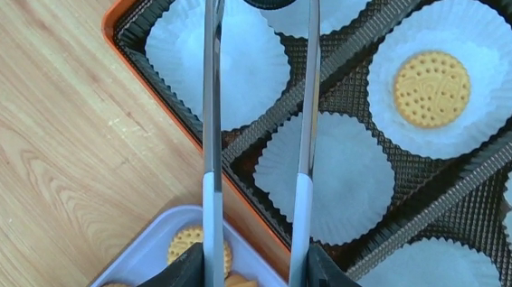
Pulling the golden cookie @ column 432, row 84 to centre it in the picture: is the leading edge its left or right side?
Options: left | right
left
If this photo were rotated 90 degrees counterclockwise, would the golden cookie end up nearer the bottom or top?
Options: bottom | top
top
